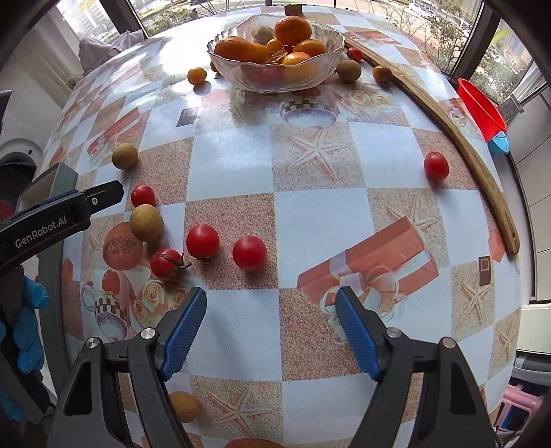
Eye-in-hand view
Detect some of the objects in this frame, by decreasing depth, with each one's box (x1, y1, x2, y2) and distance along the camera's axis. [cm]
- small orange fruit: [187, 68, 207, 85]; 17.0 cm
- brown round fruit: [336, 59, 362, 82]; 14.9 cm
- brown round fruit: [112, 143, 138, 170]; 14.7 cm
- brown round fruit: [103, 222, 143, 271]; 14.7 cm
- red cherry tomato: [131, 185, 156, 207]; 13.6 cm
- clear glass bowl: [207, 14, 344, 93]; 13.2 cm
- brown round fruit: [129, 204, 164, 242]; 12.6 cm
- red cherry tomato: [186, 224, 220, 260]; 12.2 cm
- red cherry tomato: [150, 248, 190, 281]; 12.1 cm
- red cherry tomato: [424, 152, 449, 180]; 12.0 cm
- red cherry tomato: [232, 235, 268, 271]; 11.7 cm

